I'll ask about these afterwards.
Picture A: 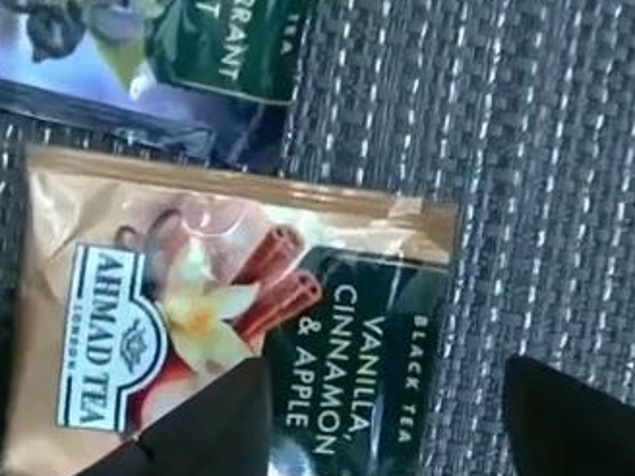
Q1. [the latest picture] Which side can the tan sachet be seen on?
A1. left

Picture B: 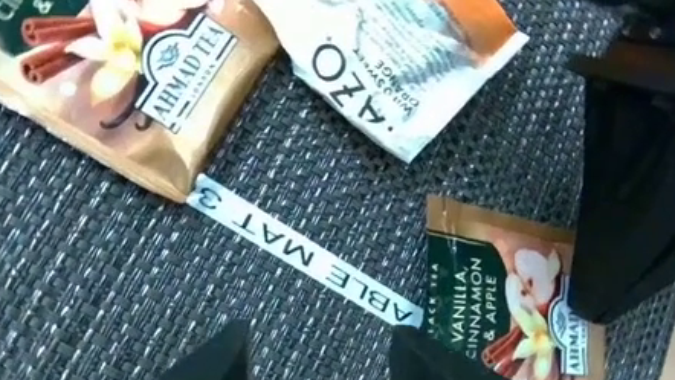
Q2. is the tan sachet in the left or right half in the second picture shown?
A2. right

